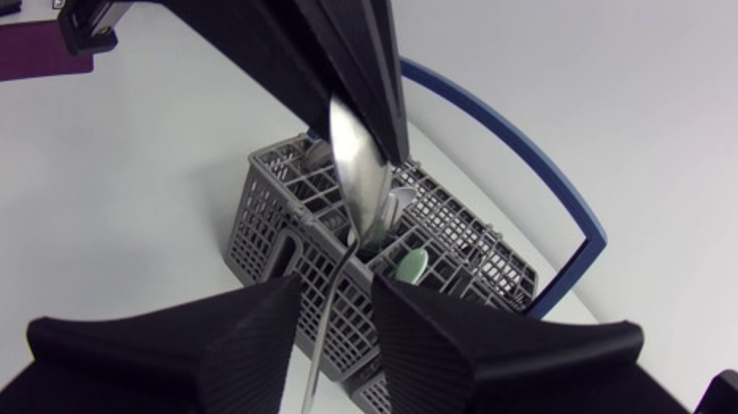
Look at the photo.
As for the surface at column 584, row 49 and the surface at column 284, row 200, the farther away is the surface at column 584, row 49.
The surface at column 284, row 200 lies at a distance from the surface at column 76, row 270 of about 190mm.
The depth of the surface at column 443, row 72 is 666mm.
